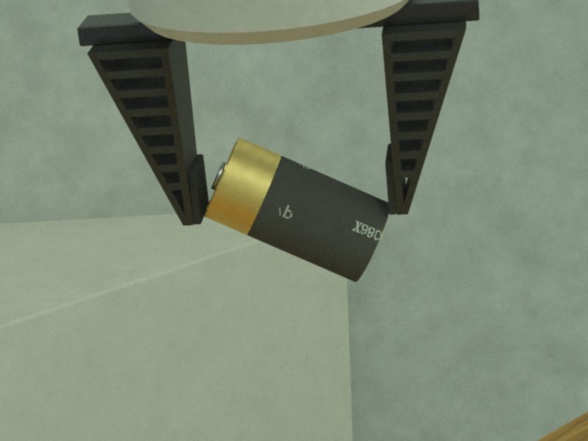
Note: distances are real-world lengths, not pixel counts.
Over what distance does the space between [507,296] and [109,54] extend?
7.947 ft

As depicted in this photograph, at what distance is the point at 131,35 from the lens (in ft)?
1.59

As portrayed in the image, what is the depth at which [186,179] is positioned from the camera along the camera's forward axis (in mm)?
497

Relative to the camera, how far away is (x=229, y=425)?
2598 millimetres

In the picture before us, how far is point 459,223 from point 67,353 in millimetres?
797

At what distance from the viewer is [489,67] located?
2.77 metres

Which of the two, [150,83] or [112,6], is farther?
[112,6]

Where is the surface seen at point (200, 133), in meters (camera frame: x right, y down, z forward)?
(-0.152, -0.141, 2.757)

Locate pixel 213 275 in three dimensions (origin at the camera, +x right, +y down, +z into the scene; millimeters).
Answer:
(-120, 83, 2527)

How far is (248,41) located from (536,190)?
7.899 feet

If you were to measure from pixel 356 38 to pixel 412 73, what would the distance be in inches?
89.71

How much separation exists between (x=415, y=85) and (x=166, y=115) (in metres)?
0.07

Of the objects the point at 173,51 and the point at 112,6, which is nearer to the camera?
the point at 173,51

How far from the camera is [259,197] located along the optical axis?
0.49 m

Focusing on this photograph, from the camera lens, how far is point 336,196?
0.50 metres

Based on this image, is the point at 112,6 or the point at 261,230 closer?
the point at 261,230

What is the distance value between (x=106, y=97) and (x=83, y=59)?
7.0 centimetres

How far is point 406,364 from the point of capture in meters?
2.88

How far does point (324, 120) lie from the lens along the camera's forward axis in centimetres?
276.7

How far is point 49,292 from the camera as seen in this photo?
2358 mm

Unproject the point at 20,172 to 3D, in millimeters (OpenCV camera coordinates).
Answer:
(-444, -78, 2750)
